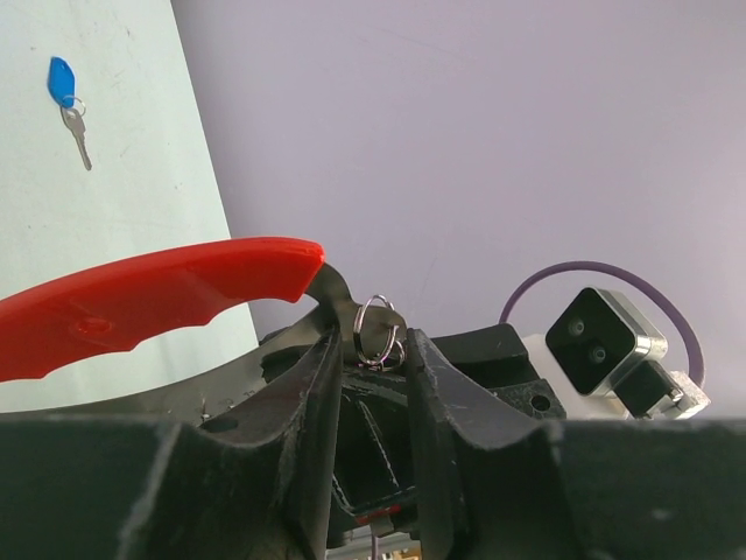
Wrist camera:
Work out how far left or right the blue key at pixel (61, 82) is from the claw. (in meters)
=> left by 0.260 meters
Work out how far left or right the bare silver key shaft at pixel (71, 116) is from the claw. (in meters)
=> left by 0.254 meters
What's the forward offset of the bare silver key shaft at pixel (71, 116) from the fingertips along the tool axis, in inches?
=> 10.6 inches
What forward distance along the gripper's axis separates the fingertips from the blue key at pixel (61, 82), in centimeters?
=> 28.7 centimeters
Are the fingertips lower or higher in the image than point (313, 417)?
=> higher
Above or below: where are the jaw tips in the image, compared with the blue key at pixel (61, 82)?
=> below
